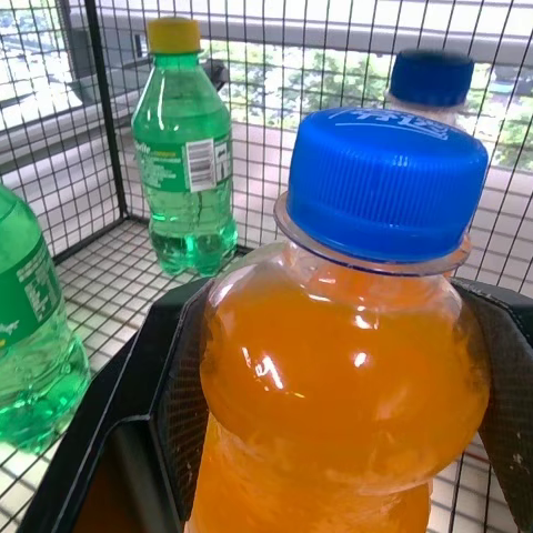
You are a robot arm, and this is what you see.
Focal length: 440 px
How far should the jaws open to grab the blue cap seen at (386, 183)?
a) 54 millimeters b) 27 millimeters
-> b)
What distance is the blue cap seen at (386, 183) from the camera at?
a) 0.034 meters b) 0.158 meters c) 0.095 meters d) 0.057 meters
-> d)
